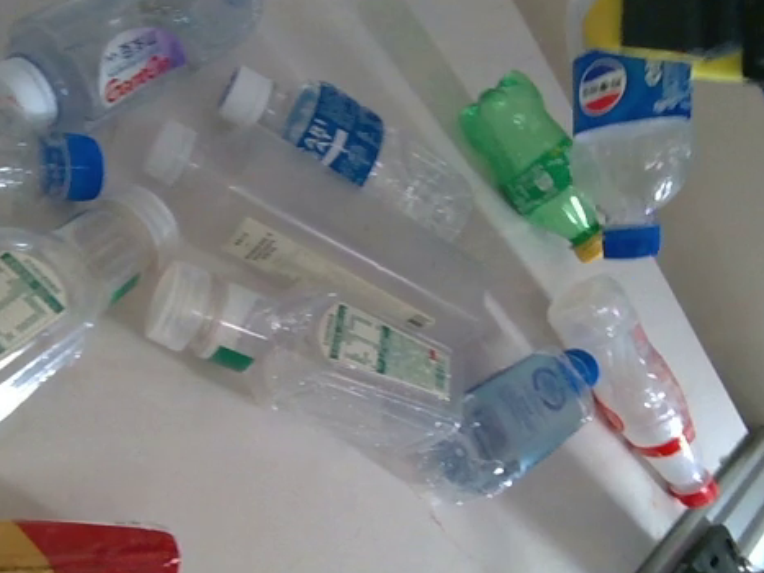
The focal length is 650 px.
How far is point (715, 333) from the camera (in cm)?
69.6
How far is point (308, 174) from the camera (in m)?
0.342
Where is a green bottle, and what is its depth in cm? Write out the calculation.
Position in the image: (509, 126)
Endpoints: (488, 90), (594, 259)
Apparent span = √((594 - 488)² + (259 - 90)²) = 199 px
Real span ≈ 15.9 cm
Depth = focal length × real span / apparent span = 650 × 15.9 / 199 = 51.9 cm
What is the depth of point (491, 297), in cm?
48.0
